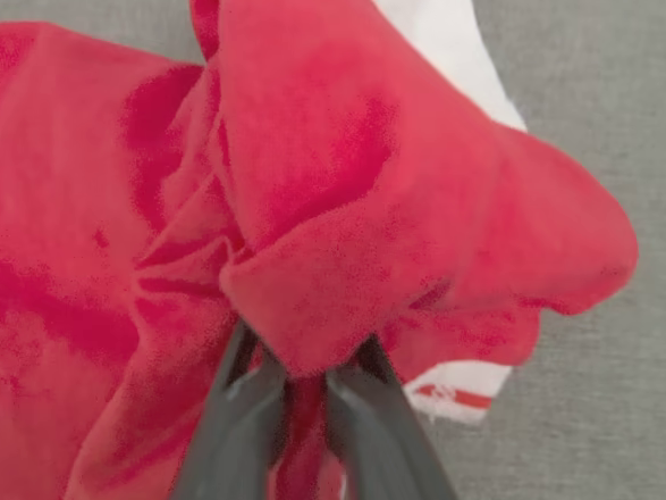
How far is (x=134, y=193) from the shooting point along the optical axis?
158 millimetres

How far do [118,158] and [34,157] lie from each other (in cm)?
2.7

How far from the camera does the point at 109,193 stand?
0.524 feet

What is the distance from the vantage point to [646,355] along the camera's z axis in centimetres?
17.0

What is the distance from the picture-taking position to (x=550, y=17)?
0.211m

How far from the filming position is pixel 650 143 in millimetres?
193

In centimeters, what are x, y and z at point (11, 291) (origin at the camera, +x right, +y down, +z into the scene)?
(-9.3, 1.2, 15.8)

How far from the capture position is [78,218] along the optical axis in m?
0.160

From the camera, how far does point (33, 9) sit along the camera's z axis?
0.741 ft

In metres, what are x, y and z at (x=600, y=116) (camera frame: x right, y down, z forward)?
(0.093, -0.047, 0.197)

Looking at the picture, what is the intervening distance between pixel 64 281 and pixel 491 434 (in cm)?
12.9

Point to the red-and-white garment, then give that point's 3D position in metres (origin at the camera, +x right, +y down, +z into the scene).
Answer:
(39, 219), at (-0.087, -0.009, 0.161)

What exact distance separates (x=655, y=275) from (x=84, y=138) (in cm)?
18.0

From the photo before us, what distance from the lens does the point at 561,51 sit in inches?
8.11
